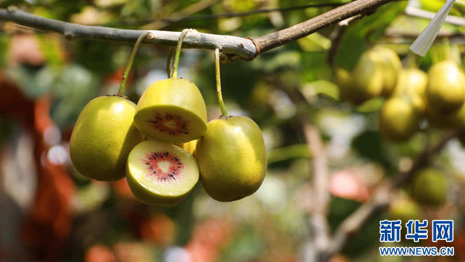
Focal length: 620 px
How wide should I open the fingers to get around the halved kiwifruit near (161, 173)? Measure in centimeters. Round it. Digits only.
5

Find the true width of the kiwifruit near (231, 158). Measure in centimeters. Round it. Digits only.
5

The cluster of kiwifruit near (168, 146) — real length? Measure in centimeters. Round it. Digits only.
13

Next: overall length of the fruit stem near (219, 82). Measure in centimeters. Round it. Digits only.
4

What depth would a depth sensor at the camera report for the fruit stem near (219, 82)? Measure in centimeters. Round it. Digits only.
41

